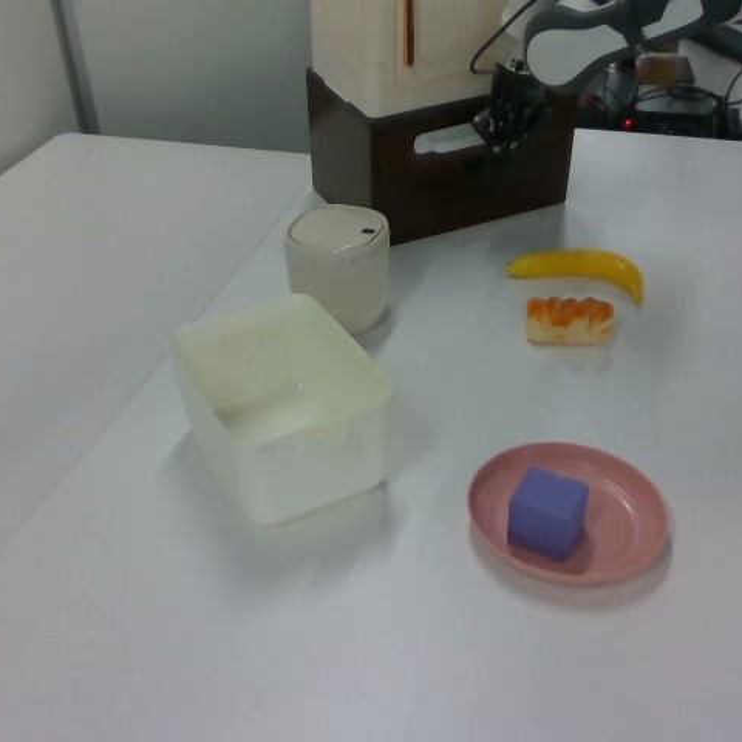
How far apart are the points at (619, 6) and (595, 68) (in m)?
0.075
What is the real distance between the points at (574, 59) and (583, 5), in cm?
6.7
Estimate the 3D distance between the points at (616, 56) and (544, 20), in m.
0.095
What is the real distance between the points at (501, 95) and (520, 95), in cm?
2.7
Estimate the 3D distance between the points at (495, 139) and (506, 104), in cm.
6.2
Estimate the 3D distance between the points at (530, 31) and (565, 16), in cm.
4.8
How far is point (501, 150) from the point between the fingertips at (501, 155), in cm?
2.0
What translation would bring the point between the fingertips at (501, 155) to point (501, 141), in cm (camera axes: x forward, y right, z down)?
-3.7, -0.8, -1.2
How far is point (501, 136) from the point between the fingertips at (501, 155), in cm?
5.0
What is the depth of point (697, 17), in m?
0.985
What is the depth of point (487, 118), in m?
1.342
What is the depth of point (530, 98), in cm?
129.4
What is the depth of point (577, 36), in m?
1.070
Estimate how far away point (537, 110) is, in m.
1.375
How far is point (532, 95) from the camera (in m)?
1.290
